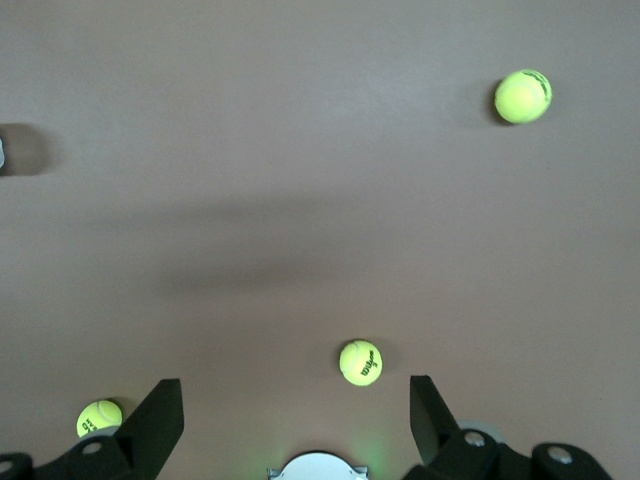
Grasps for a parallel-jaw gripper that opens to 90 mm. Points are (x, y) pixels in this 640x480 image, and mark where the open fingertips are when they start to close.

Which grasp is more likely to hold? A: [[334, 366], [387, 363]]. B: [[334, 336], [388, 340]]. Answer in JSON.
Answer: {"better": "A", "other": "misses"}

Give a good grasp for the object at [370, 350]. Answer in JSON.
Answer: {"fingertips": [[334, 363], [387, 357]]}

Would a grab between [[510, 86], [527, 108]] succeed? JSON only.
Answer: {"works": false, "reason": "too_narrow"}

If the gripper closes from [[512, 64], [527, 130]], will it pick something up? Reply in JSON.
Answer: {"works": true}

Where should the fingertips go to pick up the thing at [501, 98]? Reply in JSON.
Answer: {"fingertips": [[516, 64], [521, 130]]}

